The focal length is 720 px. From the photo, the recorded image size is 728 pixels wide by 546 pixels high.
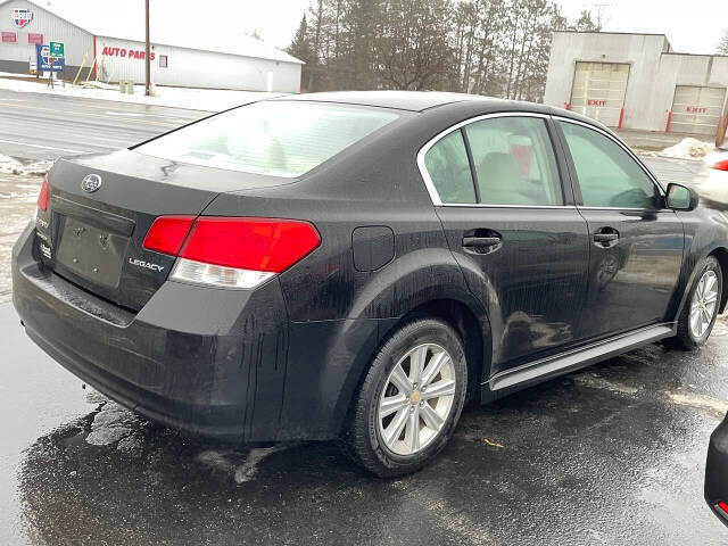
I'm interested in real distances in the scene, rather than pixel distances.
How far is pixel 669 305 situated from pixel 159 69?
5876 cm

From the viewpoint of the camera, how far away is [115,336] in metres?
2.63

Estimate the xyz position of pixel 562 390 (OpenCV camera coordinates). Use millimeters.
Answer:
(1161, 689, 4184)

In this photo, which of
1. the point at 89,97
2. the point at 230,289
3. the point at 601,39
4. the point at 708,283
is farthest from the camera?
the point at 601,39

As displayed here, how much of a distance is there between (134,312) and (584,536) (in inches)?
75.0

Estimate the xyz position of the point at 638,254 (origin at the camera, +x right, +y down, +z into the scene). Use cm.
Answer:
(156, -11, 406)

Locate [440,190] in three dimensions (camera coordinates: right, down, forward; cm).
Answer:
(33, -36, 309)

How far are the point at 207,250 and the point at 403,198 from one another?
0.86 metres

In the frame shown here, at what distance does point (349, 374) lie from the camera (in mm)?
2715

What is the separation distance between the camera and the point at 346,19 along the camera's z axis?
70.8 m

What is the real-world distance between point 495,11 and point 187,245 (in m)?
68.2

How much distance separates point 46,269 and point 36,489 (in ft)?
3.17

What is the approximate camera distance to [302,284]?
8.32ft

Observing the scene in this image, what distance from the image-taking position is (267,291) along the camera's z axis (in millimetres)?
2473

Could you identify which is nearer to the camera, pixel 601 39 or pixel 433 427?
pixel 433 427

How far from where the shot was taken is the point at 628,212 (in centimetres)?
404

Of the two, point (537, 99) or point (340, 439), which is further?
point (537, 99)

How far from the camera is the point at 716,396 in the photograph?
4215 millimetres

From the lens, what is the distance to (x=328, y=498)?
287 centimetres

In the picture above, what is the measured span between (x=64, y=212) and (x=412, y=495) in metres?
1.88

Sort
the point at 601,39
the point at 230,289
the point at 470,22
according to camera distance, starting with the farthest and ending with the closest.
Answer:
the point at 470,22 → the point at 601,39 → the point at 230,289

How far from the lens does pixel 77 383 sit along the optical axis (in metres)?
3.75

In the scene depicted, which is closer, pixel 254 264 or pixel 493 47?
pixel 254 264
